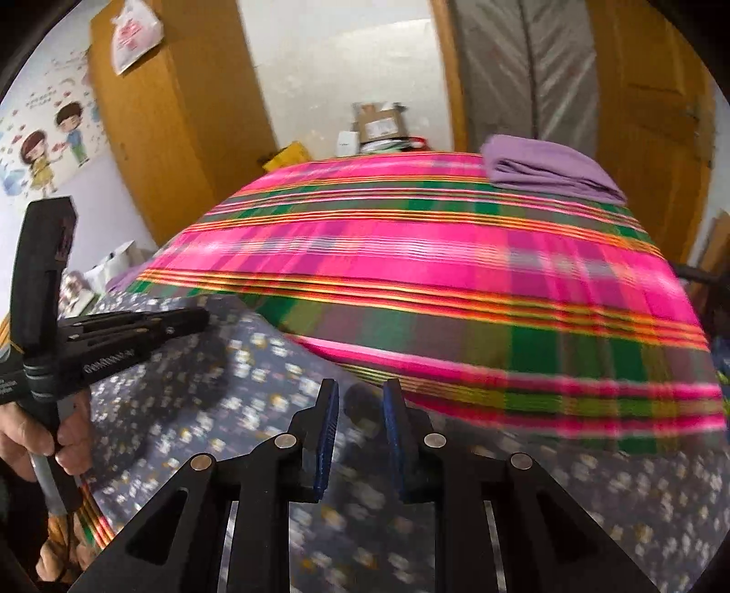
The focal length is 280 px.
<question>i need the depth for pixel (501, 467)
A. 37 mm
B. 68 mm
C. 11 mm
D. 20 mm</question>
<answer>B.</answer>
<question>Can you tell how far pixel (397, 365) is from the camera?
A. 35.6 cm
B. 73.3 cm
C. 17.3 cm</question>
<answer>C.</answer>
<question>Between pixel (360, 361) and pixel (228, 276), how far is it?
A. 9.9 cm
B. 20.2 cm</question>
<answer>B.</answer>
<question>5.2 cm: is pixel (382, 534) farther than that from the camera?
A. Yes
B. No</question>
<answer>A.</answer>
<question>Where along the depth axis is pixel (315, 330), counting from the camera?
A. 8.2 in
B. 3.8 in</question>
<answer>A.</answer>
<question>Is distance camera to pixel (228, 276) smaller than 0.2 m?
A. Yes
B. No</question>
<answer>B.</answer>
